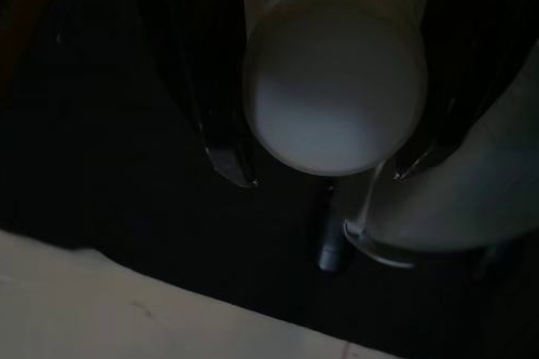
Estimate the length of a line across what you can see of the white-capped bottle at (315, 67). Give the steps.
Real size ≈ 3.3 cm
Opposite edges: (244, 67), (425, 67)
Size in pixels = 425 - 244 = 181 px
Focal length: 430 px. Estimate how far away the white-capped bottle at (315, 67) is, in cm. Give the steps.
Depth = focal length × real size / size in pixels = 430 × 3.3 / 181 = 7.8 cm
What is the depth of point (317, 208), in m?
0.584
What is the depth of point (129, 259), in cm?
55.1
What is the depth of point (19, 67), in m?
0.542
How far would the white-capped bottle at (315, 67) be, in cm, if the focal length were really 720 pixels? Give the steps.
Depth = focal length × real size / size in pixels = 720 × 3.3 / 181 = 13.1 cm
